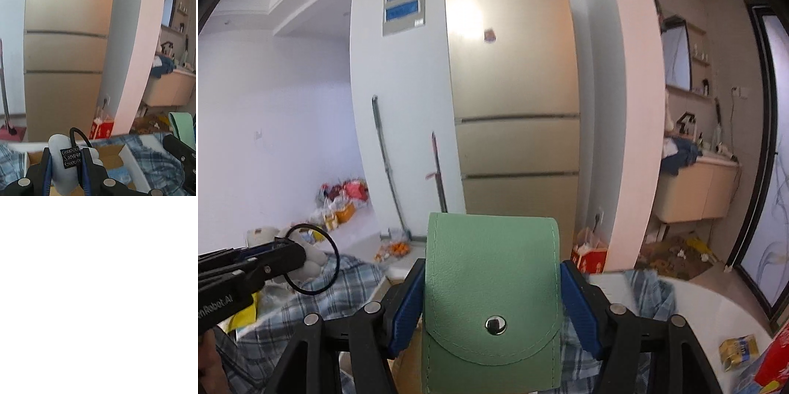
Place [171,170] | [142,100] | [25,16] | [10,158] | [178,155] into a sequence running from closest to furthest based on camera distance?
[178,155] < [10,158] < [171,170] < [25,16] < [142,100]

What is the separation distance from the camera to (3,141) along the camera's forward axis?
3.764 feet

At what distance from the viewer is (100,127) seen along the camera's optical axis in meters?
1.330

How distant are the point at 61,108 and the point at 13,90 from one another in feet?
2.112

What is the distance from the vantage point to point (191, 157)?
0.416 ft

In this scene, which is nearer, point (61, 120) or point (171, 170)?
point (171, 170)

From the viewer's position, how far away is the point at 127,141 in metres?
0.456

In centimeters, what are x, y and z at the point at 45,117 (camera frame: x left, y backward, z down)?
(36.8, -105.9, 13.4)

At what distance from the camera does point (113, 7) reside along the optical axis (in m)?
1.314

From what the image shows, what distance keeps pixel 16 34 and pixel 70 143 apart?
134.9 cm

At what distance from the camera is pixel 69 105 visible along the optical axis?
107.7 cm

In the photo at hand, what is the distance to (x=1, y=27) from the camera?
1049mm

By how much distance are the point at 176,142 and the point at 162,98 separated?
1.486 m

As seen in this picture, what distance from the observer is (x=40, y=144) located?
37.4 centimetres

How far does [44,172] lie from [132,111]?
1420 mm

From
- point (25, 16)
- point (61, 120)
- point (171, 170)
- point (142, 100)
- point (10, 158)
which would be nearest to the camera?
point (10, 158)

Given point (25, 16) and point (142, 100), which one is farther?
point (142, 100)

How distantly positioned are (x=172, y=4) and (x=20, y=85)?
6.593 feet

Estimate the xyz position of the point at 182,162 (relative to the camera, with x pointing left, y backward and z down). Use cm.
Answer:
(-9.1, -13.5, 6.2)

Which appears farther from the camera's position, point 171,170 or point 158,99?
point 158,99

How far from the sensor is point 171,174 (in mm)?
346

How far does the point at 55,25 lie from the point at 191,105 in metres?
1.831

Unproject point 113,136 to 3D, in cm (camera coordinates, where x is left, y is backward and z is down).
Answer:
(-16.2, -153.3, 38.1)
